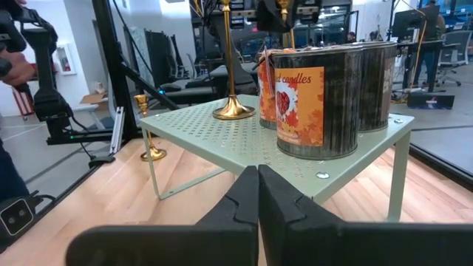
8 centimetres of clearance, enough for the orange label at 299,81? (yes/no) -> yes
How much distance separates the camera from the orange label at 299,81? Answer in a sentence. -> It's 17.0 centimetres away.
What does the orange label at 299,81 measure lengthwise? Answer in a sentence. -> It comes to about 5.8 centimetres.
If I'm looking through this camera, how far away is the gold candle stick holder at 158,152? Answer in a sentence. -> Its depth is about 63.3 centimetres.
